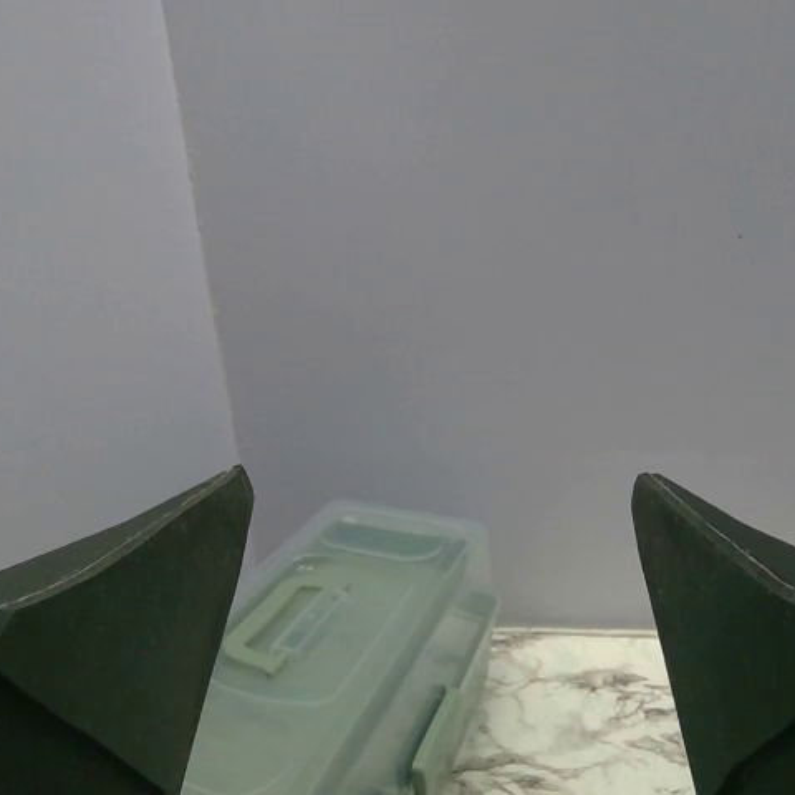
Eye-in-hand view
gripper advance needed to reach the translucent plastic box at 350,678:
7 centimetres.
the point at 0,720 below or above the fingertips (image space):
Below.
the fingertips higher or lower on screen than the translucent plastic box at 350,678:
Higher.
